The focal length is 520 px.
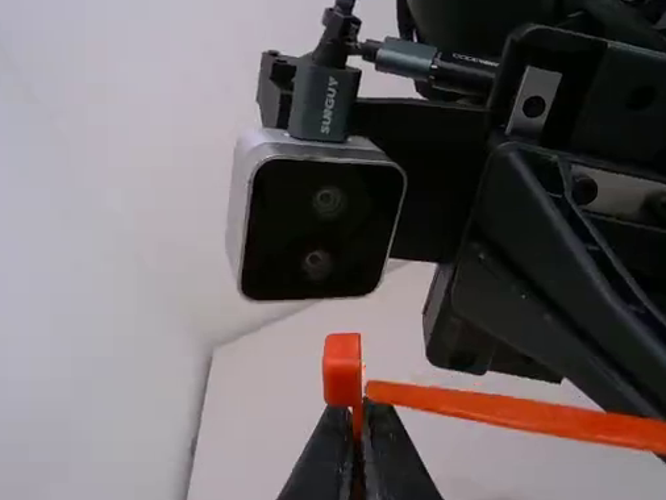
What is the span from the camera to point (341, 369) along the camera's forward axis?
0.228ft

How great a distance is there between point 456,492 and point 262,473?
261mm

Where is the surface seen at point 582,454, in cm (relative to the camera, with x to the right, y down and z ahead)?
(24.4, 20.0, 49.4)

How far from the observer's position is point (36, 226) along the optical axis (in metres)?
0.67

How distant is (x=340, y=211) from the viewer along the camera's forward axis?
13.0 centimetres

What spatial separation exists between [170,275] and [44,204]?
25.6cm

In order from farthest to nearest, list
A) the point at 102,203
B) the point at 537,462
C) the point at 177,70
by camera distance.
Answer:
the point at 102,203 > the point at 177,70 > the point at 537,462

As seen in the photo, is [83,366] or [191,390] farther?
[191,390]

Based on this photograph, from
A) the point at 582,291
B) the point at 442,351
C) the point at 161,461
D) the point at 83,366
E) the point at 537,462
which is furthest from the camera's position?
the point at 161,461

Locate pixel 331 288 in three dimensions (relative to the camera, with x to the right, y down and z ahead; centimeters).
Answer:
(0.0, 1.0, 13.9)

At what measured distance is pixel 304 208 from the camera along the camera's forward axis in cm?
12.7

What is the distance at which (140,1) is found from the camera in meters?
0.72

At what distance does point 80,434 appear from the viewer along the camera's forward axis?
58.2 centimetres

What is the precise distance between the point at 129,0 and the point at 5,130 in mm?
245

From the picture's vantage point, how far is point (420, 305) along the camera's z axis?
2.696ft

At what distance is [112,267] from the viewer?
79.4 centimetres

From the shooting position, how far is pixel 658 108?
123 millimetres

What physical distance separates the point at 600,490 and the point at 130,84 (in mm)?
780

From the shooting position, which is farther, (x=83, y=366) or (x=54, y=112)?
(x=54, y=112)

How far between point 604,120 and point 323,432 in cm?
10.3

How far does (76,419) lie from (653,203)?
62.5 centimetres

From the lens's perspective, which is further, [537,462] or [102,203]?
[102,203]

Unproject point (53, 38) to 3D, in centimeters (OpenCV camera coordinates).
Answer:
(-39.6, -30.0, 73.3)
